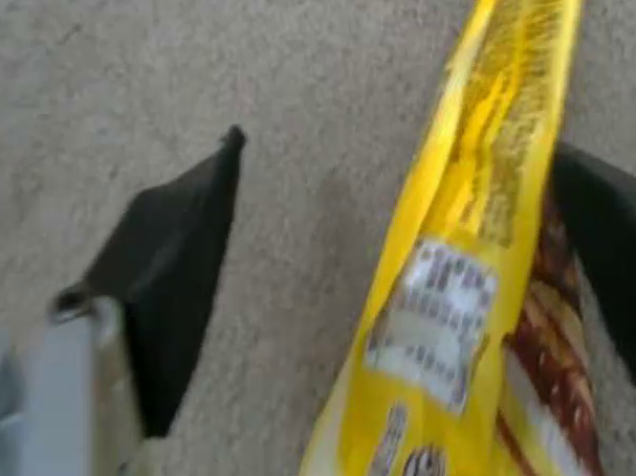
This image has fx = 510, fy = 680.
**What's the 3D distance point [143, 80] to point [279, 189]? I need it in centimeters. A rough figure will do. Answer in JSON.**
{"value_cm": 6}

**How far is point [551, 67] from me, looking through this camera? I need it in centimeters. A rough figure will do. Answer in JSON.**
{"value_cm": 12}

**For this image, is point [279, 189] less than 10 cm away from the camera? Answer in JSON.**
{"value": false}

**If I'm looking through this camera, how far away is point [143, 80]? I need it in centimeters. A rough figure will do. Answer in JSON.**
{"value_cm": 19}

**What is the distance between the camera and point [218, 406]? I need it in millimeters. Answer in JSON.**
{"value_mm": 162}

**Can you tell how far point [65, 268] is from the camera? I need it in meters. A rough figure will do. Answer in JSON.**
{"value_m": 0.18}

